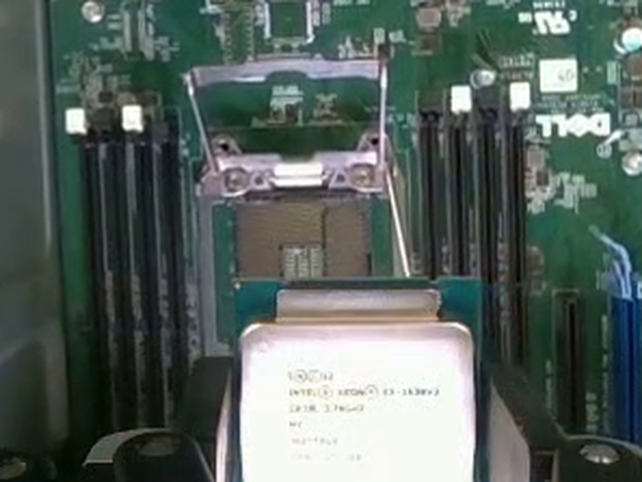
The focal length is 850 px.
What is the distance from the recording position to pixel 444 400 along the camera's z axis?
5.51 inches

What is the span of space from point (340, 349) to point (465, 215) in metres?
0.178

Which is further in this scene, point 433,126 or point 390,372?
point 433,126

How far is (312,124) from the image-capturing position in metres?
0.309

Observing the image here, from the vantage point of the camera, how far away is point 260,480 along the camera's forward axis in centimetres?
14.1

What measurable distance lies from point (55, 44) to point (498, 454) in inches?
9.25

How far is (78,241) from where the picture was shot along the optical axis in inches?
12.45

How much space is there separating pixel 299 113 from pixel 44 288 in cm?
11.2

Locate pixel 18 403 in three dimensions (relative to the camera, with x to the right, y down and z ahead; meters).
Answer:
(-0.102, 0.054, 0.290)

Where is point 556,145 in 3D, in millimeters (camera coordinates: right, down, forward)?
(85, -35, 308)

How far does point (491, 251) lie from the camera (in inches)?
12.26

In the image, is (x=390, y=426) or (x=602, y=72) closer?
(x=390, y=426)

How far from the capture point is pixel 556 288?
317 millimetres

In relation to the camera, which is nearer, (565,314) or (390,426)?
(390,426)

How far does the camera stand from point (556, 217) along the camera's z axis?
1.026 ft

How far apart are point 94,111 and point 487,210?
0.144 m

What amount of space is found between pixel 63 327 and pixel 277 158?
0.104m

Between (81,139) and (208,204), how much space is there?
51mm

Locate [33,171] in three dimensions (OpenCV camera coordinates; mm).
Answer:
(-102, -25, 295)

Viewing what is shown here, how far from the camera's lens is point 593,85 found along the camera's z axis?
0.998 ft

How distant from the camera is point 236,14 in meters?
0.302
